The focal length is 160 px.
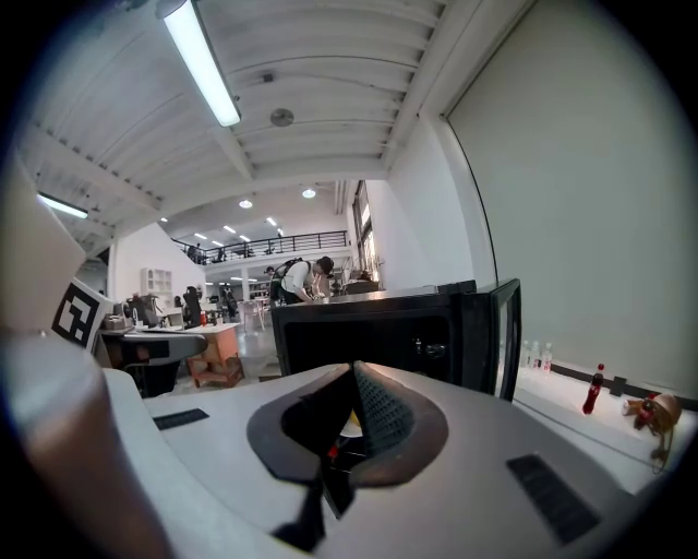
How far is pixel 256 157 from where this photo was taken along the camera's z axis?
1808 mm

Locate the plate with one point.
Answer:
[350, 425]

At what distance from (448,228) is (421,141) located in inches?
39.79

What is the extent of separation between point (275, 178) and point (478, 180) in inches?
96.48

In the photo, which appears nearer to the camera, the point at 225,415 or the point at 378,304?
the point at 225,415

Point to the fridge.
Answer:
(371,328)

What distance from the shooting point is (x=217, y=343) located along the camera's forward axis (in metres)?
1.608

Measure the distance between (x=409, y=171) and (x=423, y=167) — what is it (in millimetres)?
321

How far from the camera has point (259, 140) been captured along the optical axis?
1.533 metres

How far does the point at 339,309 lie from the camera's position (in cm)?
29.5

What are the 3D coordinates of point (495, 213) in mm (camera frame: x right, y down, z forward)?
(1098, -519, 985)

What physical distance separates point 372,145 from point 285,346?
2690 millimetres

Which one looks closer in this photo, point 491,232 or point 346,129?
point 491,232

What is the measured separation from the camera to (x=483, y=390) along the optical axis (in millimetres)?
161

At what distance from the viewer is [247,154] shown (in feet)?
5.551

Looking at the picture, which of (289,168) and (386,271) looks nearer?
(289,168)

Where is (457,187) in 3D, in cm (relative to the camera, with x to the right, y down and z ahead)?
(83.5, -74.6, 108.7)

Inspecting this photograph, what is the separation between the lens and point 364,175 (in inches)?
89.76

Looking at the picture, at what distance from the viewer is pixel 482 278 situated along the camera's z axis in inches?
41.29
